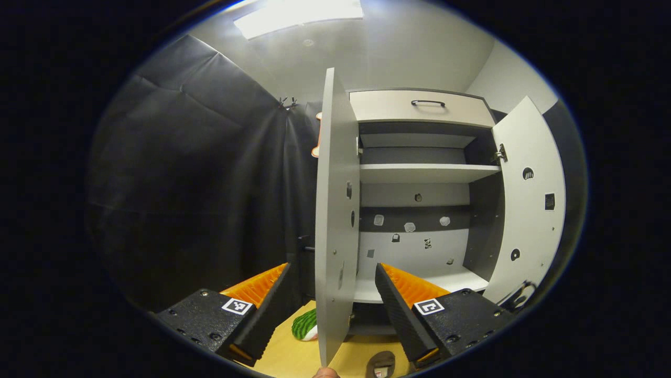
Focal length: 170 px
In this picture, how far from the camera is the booth wall @ [199, 173]? A rough figure will do. Answer: 41 cm
How far back from the lens is the drawer @ [422, 106]? A rough figure will do. Answer: 43 cm
Pick the farther one: pixel [382, 285] or pixel [425, 252]. Answer: Pixel [425, 252]
For this image, determine the depth of pixel [228, 84]. A rough figure will do. Answer: 45 cm
Can you tell me whether pixel [464, 188] or pixel [388, 297] is closer to the camera? Answer: Pixel [388, 297]
For this image, determine the depth of pixel [231, 268]. A rough figure will do. Answer: 49 cm
